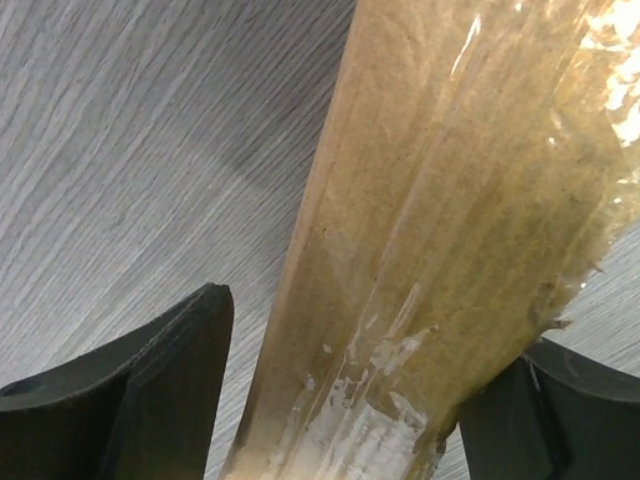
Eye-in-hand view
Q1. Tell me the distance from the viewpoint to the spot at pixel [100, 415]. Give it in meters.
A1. Maybe 0.075 meters.

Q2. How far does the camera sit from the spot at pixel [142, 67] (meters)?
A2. The spot at pixel [142, 67] sits about 0.162 meters away.

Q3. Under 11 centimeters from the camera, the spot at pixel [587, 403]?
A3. yes

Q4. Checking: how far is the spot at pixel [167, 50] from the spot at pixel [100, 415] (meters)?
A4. About 0.122 meters apart.

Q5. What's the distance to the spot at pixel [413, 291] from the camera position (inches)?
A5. The camera is 3.7 inches from the spot at pixel [413, 291].

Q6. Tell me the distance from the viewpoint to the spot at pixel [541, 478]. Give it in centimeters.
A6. About 7.9 centimeters from the camera.

